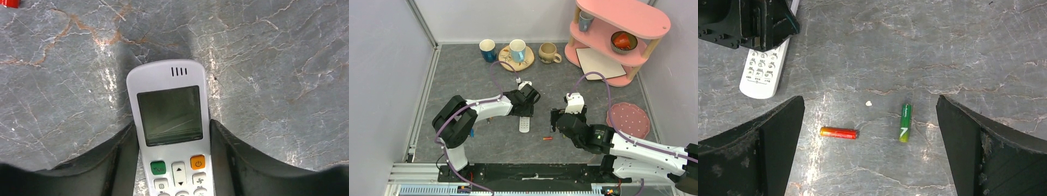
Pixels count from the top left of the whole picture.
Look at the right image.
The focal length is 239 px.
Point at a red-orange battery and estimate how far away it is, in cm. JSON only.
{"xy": [839, 134], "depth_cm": 27.7}
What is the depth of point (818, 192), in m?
0.278
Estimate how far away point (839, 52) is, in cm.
30.1
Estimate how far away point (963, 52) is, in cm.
28.6
